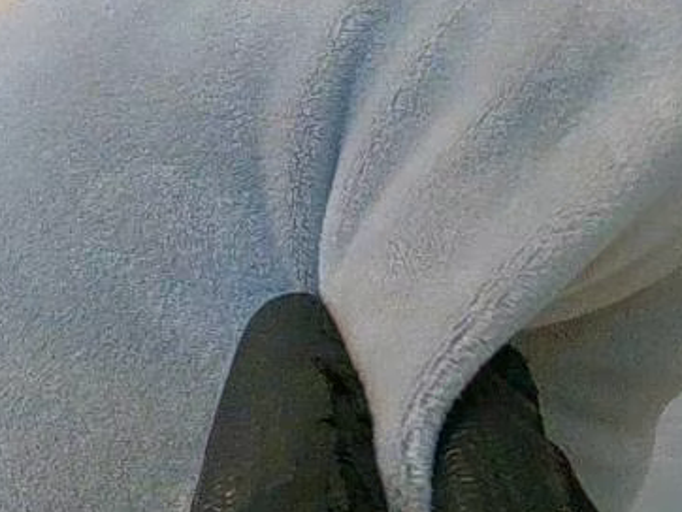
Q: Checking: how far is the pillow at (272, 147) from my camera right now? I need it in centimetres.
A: approximately 10.7 cm
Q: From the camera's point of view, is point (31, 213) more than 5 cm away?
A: yep
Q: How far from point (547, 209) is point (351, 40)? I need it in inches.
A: approximately 1.7 in
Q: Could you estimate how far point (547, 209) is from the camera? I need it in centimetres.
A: approximately 7.9 cm
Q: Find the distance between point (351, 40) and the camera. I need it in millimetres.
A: approximately 109 mm
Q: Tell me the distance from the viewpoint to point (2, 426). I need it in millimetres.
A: approximately 88 mm
